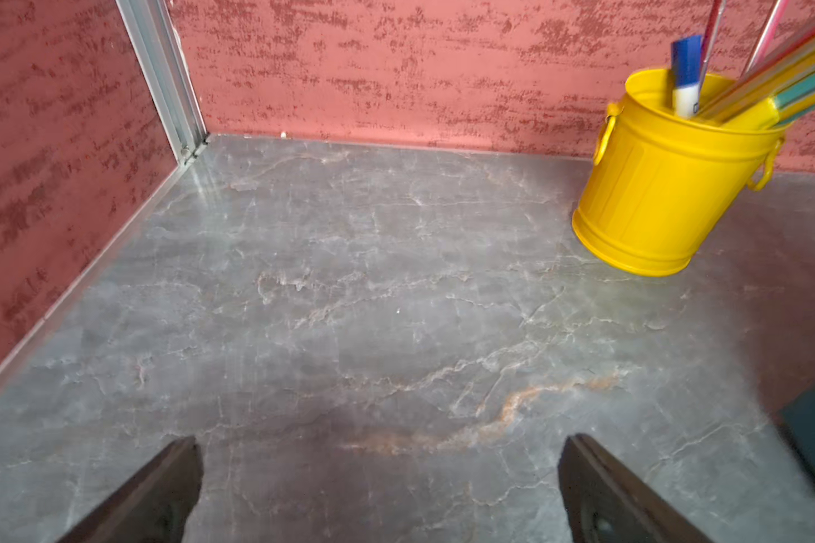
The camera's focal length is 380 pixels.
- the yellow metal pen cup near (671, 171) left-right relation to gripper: right
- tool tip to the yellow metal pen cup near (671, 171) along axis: 7 inches
